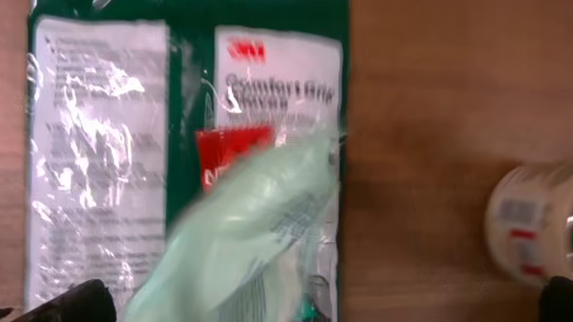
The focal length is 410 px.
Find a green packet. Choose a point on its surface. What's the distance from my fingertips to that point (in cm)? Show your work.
Where the fingertips would meet: pixel (325, 302), depth ≈ 9.5 cm
Green packet: pixel (189, 39), depth ≈ 18.2 cm
Forward = object depth - fingertip depth = 18.2 - 9.5 = 8.7 cm
Right of the fingertips ≈ -6.1 cm
Down from the fingertips ≈ -8.6 cm
Total distance = sqrt(forward^2 + right^2 + down^2) = sqrt(8.7^2 + (-6.1)^2 + (-8.6)^2) = 13.7 cm
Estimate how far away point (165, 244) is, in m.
0.173
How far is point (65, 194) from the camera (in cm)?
16.3
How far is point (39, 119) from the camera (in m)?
0.163
